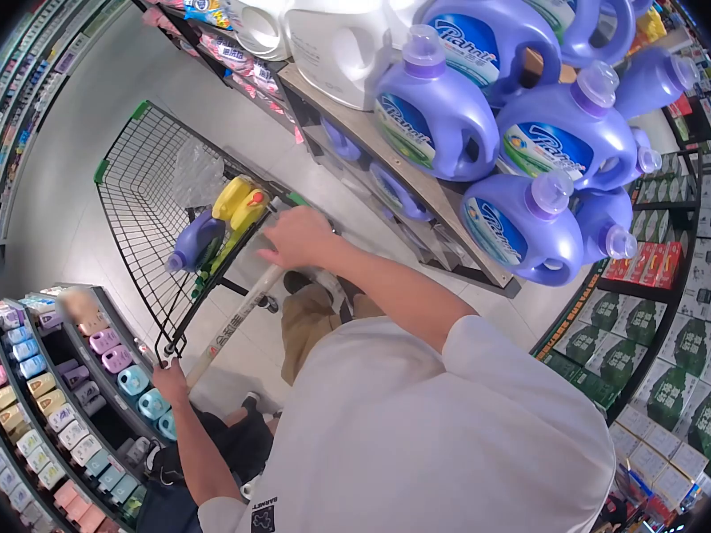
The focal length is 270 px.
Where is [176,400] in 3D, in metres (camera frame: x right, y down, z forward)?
(-0.367, 0.272, 0.420)

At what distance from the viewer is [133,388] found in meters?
1.195

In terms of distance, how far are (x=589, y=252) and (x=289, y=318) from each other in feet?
2.393

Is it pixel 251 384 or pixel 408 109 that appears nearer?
pixel 408 109

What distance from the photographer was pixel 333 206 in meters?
1.392

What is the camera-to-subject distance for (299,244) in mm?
421

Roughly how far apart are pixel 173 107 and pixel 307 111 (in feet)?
4.520

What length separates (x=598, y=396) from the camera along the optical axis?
771mm

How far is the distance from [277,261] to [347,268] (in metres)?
0.121

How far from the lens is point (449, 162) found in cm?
43.2

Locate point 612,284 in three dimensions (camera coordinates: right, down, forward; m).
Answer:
(1.727, 0.105, 1.211)

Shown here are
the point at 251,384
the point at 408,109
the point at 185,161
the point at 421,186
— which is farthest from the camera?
the point at 251,384

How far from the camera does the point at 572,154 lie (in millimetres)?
276

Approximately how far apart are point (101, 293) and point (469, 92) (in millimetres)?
2549

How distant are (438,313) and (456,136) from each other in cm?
26.6

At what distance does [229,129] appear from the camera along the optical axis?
1.625m

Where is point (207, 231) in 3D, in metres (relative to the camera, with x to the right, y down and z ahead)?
(-0.477, -0.114, 0.785)

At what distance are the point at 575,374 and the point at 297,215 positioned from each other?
1.517 m

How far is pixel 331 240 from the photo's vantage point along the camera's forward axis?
418mm

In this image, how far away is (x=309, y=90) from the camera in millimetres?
512

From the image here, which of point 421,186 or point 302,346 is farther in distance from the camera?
point 302,346

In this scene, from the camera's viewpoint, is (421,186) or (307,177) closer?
(421,186)

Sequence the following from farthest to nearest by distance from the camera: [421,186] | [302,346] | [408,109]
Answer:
[302,346] → [421,186] → [408,109]
